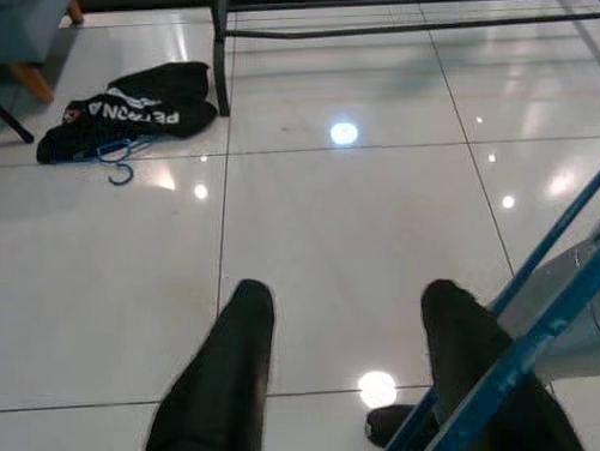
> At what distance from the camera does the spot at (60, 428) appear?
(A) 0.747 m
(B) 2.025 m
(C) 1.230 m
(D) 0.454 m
A
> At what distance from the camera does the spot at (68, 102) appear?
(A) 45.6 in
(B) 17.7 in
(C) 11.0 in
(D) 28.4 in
A
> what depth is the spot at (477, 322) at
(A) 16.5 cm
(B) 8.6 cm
B
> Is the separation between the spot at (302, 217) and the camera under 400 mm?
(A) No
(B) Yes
A
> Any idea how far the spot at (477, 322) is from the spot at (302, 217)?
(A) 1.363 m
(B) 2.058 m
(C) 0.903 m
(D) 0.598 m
C
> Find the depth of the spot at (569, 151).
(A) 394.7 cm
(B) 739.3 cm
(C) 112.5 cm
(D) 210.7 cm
C
